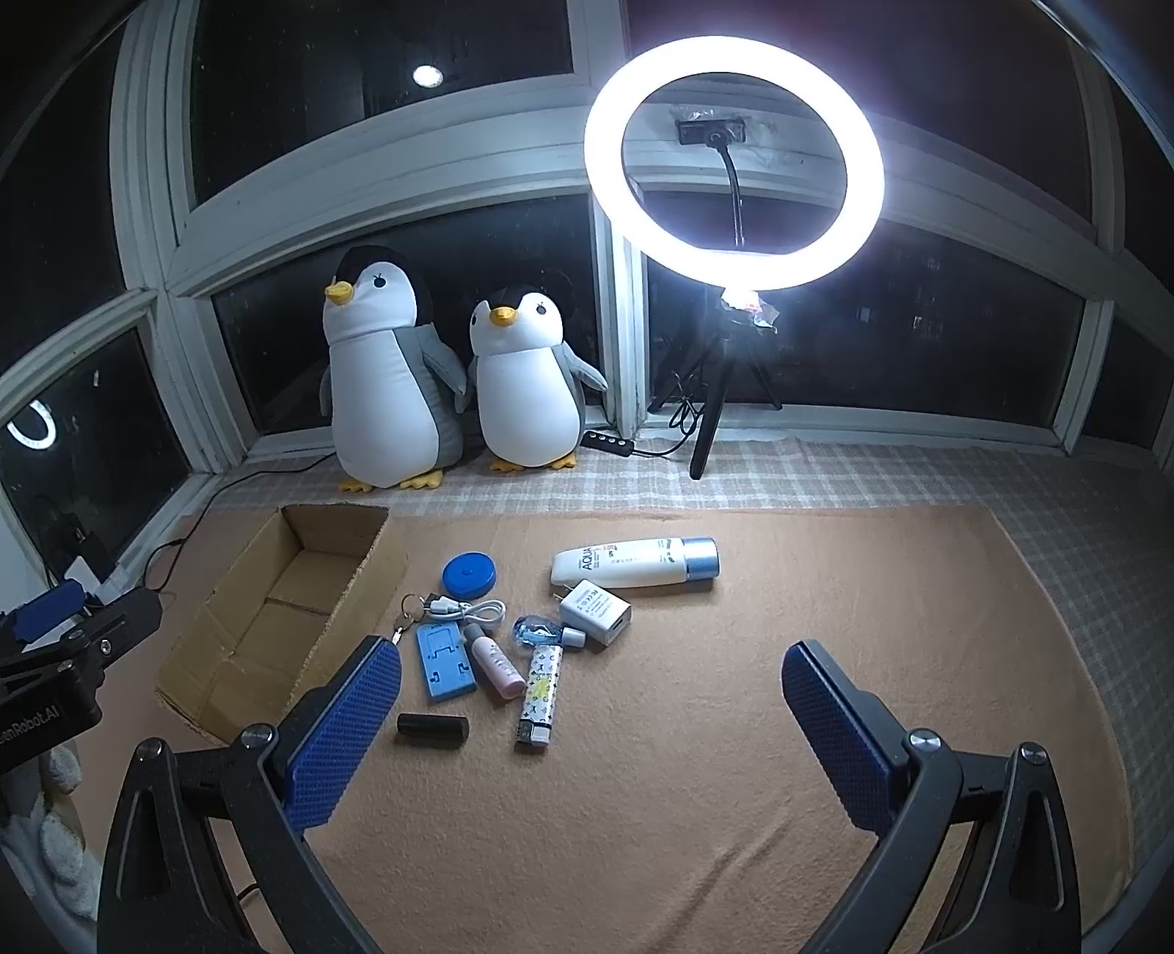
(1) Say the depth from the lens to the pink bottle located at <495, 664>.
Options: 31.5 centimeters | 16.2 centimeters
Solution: 31.5 centimeters
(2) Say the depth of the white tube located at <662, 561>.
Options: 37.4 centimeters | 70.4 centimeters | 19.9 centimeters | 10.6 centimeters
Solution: 37.4 centimeters
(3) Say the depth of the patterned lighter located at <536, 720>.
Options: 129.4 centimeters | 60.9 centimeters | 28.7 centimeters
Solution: 28.7 centimeters
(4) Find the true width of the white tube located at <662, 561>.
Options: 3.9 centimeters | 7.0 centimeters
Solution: 3.9 centimeters
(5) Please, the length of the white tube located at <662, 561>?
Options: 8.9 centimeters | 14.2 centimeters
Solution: 14.2 centimeters
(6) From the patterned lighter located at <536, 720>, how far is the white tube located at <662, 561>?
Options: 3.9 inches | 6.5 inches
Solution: 6.5 inches
